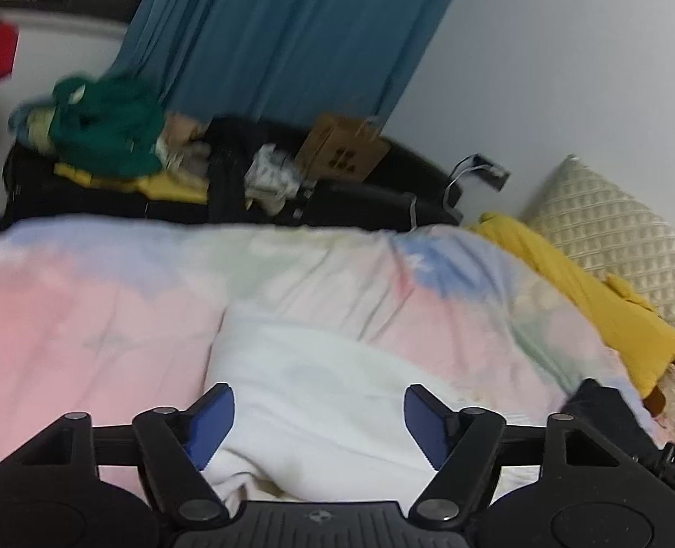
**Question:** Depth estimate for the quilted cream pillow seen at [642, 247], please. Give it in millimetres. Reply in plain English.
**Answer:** Somewhere near 1037 mm.

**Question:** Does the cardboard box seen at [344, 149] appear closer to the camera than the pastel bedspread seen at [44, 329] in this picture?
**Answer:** nope

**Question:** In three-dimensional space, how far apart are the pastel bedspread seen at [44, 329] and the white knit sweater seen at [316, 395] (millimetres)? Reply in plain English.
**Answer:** Somewhere around 265 mm.

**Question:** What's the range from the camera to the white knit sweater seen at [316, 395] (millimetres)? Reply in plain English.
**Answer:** The depth is 346 mm.

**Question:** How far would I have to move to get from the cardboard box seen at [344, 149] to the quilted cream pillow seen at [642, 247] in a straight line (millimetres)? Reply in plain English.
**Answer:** About 1239 mm apart.

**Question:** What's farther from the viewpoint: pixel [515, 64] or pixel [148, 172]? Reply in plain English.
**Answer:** That would be pixel [515, 64].

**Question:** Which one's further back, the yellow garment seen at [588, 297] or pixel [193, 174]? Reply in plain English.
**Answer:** Pixel [193, 174] is more distant.

